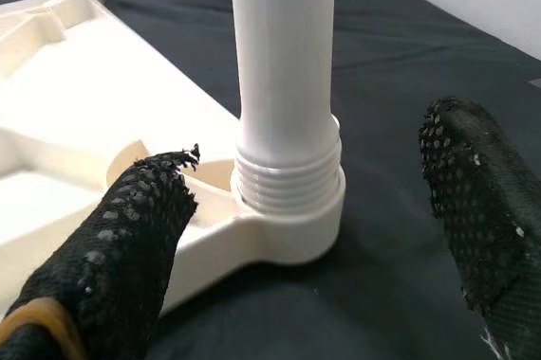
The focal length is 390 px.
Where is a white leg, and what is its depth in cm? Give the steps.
Pixel: (287, 175)
Edges: (238, 65), (330, 63)
Span in the image = √((330 − 238)² + (65 − 63)²) = 92 px
Real span ≈ 3.1 cm
Distance from the camera = focal length × real span / span in the image = 390 × 3.1 / 92 = 13.1 cm
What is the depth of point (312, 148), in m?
0.14
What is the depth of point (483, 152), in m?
0.07
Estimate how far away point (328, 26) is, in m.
0.12
